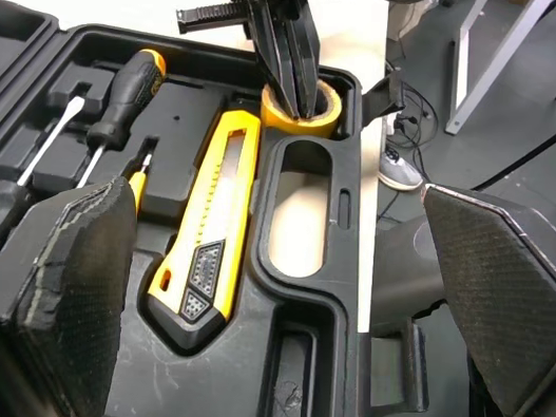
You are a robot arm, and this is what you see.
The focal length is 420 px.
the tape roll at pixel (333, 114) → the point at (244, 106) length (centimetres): 6.0
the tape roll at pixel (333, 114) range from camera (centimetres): 24.1
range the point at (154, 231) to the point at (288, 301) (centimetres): 7.5
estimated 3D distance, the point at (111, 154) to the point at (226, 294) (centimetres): 9.9
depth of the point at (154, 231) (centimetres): 19.8
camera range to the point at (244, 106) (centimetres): 26.6
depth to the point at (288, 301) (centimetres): 17.0
